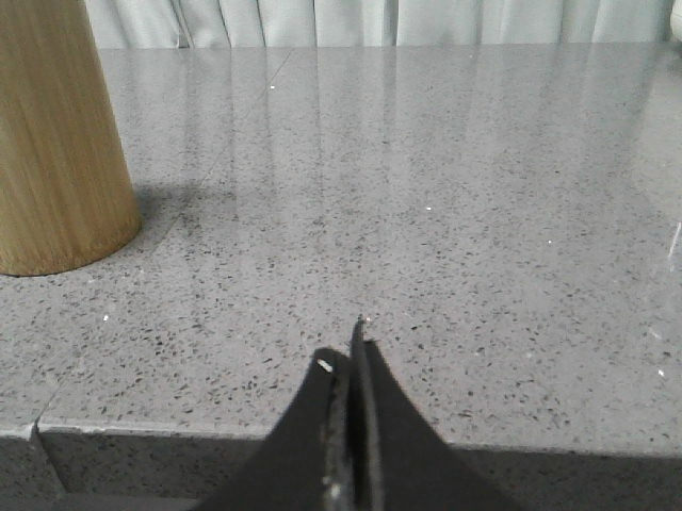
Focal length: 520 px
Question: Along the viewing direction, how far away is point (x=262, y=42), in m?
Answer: Around 0.724 meters.

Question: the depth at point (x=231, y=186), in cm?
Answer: Maybe 34.8 centimeters.

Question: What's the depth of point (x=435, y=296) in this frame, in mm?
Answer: Maybe 240 millimeters.

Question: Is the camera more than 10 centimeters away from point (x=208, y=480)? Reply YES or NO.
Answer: YES.

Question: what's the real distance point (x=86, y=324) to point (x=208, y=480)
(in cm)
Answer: That's roughly 9.1 centimeters.

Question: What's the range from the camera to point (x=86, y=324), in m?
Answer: Around 0.230 meters.

